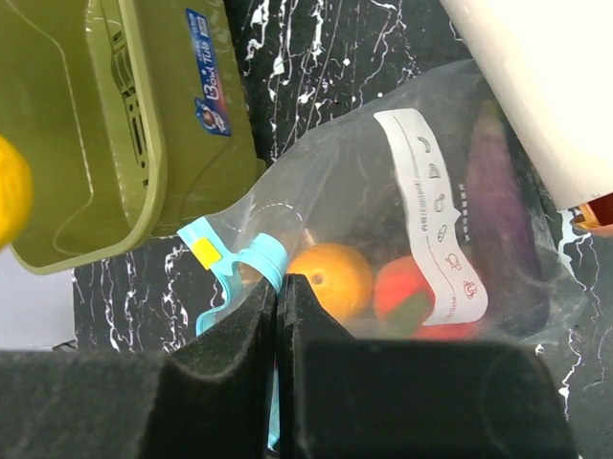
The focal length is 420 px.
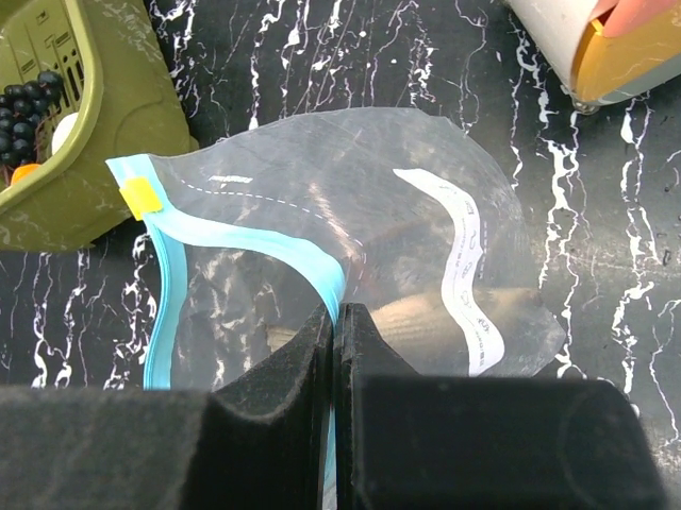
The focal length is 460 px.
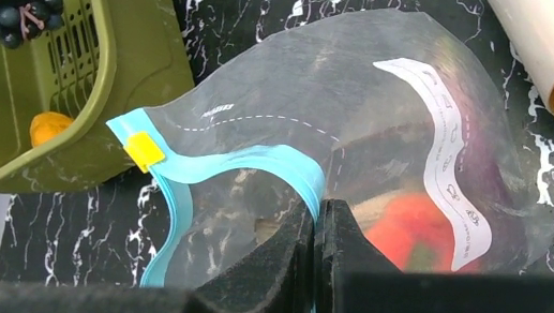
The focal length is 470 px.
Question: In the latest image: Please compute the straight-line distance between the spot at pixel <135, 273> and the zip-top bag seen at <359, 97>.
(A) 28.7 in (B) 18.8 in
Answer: B

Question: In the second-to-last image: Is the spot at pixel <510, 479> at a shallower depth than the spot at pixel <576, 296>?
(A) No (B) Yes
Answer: B

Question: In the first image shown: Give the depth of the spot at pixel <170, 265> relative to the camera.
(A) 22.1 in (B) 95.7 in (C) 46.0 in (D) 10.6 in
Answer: A

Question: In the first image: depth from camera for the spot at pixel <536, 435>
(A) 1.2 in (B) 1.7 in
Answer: A

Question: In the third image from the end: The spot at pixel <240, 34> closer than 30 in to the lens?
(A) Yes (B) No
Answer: A

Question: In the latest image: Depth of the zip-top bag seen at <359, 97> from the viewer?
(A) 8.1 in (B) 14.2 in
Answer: A

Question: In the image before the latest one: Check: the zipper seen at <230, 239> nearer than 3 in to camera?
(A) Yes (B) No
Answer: B

